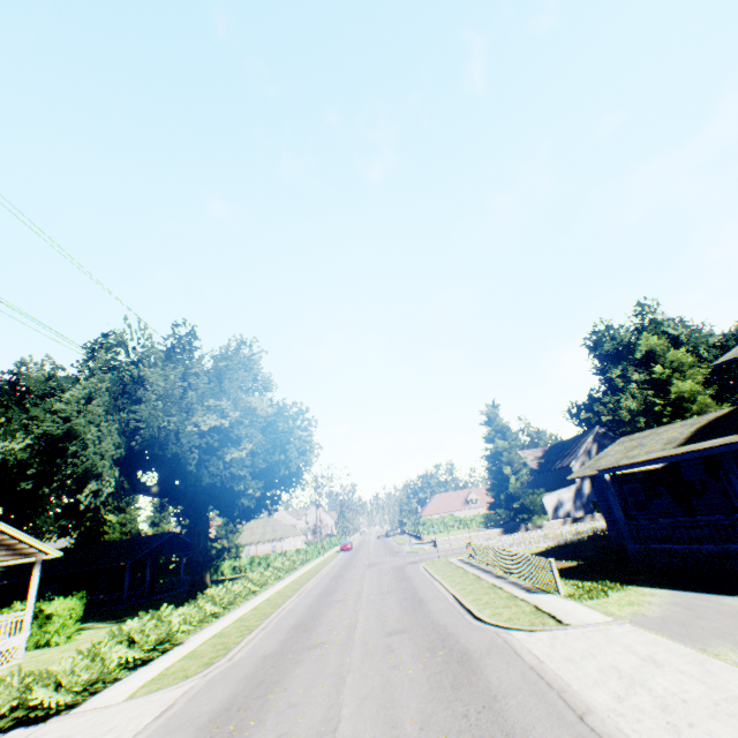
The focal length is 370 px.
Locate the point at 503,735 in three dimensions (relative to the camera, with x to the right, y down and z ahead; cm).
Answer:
(227, 619, 624)

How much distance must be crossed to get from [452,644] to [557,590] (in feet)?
19.8

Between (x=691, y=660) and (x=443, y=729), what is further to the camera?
(x=691, y=660)

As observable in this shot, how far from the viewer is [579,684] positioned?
7449 millimetres

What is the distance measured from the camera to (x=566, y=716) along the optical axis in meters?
6.47

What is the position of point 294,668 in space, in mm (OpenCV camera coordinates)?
(-2200, 8851, 10914)

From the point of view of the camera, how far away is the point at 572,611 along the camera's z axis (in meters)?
11.8

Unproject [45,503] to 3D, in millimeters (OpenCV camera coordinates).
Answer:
(-34296, 14244, 39125)

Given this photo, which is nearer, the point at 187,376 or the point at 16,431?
the point at 187,376

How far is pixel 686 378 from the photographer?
32.5 metres

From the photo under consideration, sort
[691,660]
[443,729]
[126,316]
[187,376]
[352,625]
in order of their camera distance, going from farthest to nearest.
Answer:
[187,376], [126,316], [352,625], [691,660], [443,729]

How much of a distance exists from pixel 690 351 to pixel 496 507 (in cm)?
4094

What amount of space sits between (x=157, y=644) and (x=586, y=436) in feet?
173

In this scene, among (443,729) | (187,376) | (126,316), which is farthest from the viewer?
(187,376)

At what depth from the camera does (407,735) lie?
668 centimetres

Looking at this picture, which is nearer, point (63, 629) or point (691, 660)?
point (691, 660)

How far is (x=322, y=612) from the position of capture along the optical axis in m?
17.8

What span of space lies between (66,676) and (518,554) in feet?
57.7

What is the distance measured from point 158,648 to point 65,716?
478cm

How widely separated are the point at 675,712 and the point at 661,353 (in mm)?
35603

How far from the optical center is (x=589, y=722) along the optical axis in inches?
244

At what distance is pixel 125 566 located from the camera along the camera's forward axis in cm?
3819

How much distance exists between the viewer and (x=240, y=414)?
26125 millimetres
